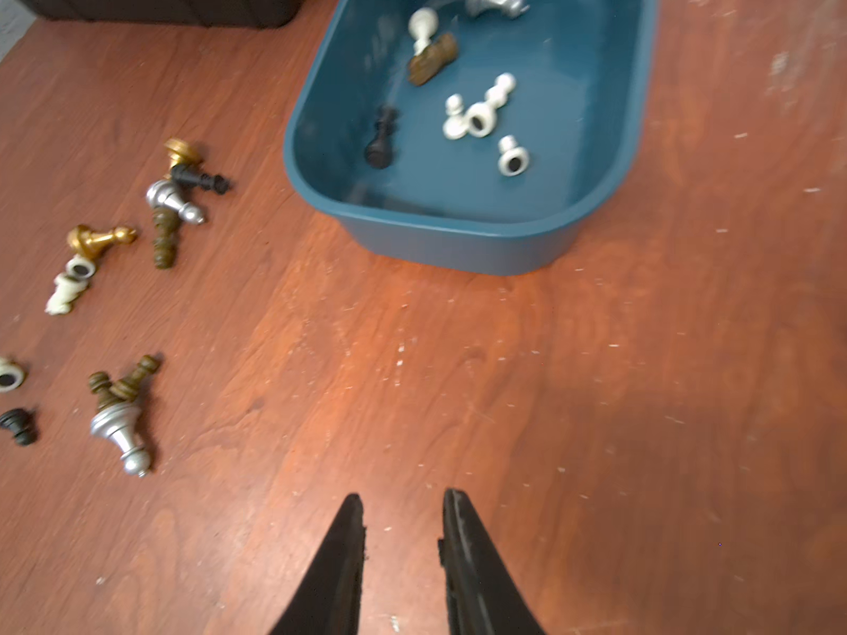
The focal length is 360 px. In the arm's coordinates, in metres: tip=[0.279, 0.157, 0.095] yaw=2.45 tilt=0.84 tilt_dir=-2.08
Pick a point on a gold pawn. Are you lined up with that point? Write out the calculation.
Gold pawn: pixel (98, 239)
Where the gripper would land if it went straight down: (448, 489)
Gap right in the image ≈ -0.259 m
Gap up in the image ≈ 0.154 m
Image right, in the arm's axes = (cos(yaw), sin(yaw)) = (cos(2.45), sin(2.45)) = (-0.770, 0.638)
Image up, in the arm's axes = (-sin(yaw), cos(yaw)) = (-0.638, -0.770)
Move = gap right × image right + gap up × image up = -0.259 × (-0.770, 0.638) + 0.154 × (-0.638, -0.770) = (0.101, -0.284) m
Goal = tip + move = (0.279, 0.157) + (0.101, -0.284) = (0.380, -0.127) m
Length of the move = √(0.101² + (-0.284)²) = 0.301 m
Lined up (within 0.02 m)? 0.301 ≥ 0.02, so no
